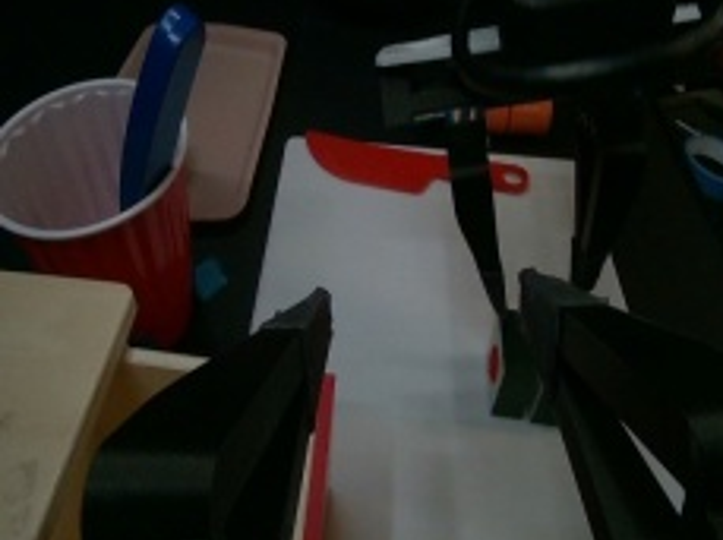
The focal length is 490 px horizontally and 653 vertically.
Operator: Which side of the red cup would you tap to send it away from the middle of the picture, right or left?
Robot: right
Operator: Would lifting the red cup straight up in the picture leave it on the left side of the image?
Robot: yes
